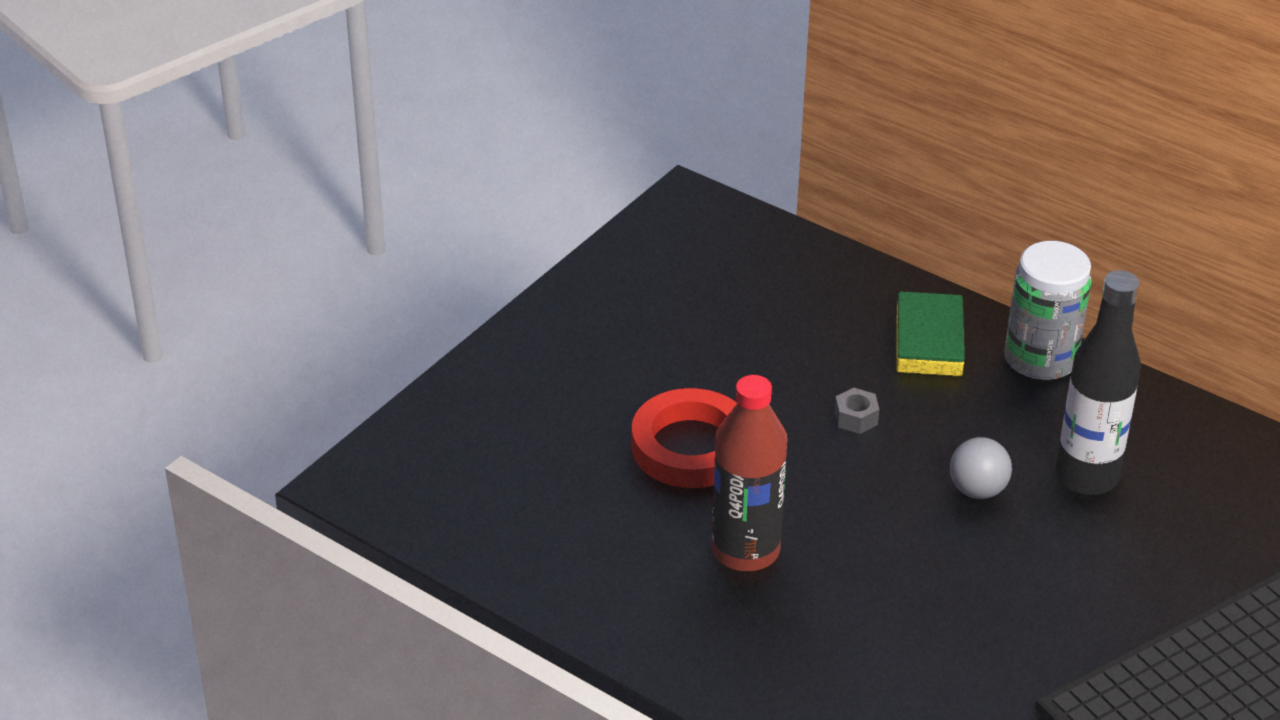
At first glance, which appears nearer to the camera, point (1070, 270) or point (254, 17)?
point (1070, 270)

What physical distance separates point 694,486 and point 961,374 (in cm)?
31.0

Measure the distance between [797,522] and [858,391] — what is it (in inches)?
6.83

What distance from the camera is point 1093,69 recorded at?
2.51 meters

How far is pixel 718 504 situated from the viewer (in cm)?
206.1

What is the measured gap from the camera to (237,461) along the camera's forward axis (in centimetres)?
309.5

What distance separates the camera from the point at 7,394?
3.19 metres

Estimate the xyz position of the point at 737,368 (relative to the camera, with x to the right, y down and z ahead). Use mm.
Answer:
(96, 8, 2304)

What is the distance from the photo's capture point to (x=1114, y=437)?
2.13 metres

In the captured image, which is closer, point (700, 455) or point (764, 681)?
point (764, 681)

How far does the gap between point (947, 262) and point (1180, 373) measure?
0.31 m

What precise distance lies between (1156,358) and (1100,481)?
552 mm

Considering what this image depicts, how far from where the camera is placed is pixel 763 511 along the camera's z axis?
204.7 centimetres

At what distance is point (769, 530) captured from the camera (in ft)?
6.78

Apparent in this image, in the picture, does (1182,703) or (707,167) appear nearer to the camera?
(1182,703)

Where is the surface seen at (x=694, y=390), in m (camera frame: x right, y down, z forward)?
(0.052, 0.029, 2.242)

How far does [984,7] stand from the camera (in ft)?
8.38
